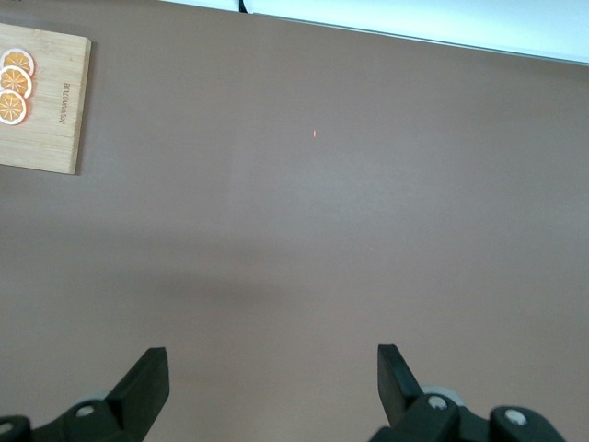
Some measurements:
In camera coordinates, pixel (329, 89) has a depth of 25 in.
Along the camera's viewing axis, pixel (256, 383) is 26 in out.
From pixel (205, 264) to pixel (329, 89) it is 15 in.
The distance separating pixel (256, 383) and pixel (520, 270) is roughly 21 in.
